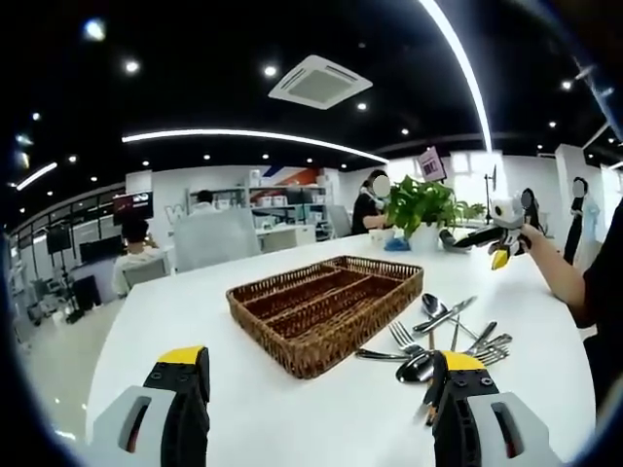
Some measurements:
Input: Find which of the point at x=227, y=263 and the point at x=419, y=139 lies farther from the camera.
Output: The point at x=419, y=139.
Input: Say which is nearer to the lens: the point at x=471, y=117 or the point at x=344, y=283.
Output: The point at x=344, y=283.
Input: Compared with the point at x=373, y=257, is the point at x=278, y=166 farther from the camera?
Output: Yes.
Input: What's the spatial distance between the point at x=419, y=139 and the point at x=373, y=257 in meters?
Output: Roughly 4.29 m.
Input: Give me the depth of the point at x=450, y=167. [meters]
Output: Roughly 3.83 m.
